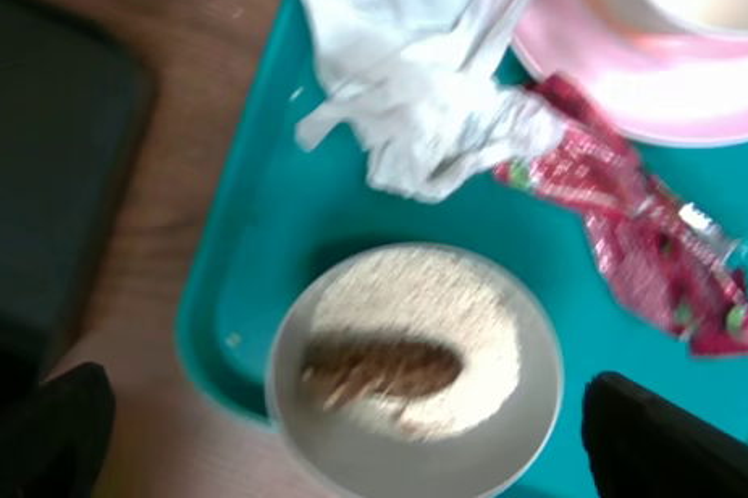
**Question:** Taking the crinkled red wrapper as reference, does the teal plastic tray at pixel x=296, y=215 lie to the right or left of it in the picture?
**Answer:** Left

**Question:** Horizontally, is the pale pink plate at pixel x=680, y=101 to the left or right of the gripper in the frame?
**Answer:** Right

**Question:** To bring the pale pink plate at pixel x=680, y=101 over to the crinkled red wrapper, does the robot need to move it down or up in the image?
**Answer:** Down

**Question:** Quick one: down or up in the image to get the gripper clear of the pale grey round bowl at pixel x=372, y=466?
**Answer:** Up

